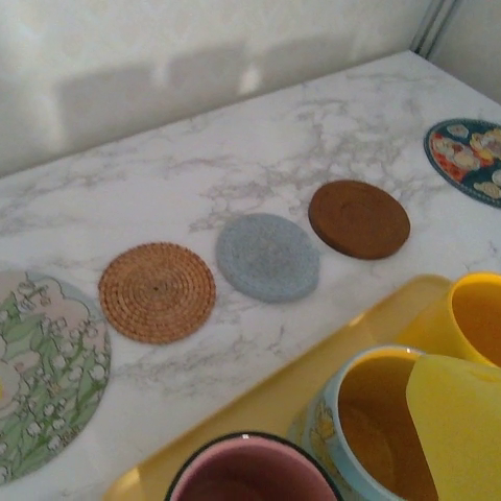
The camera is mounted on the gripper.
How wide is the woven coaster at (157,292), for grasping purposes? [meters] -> I'd estimate 0.106 m.
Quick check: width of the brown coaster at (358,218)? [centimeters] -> That'd be about 10.7 cm.
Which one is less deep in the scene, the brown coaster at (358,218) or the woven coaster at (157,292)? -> It's the woven coaster.
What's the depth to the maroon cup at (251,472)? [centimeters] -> The camera is 25.4 cm from the maroon cup at (251,472).
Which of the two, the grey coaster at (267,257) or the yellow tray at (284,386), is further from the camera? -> My answer is the grey coaster.
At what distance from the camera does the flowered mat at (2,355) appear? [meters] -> It's roughly 0.334 m from the lens.
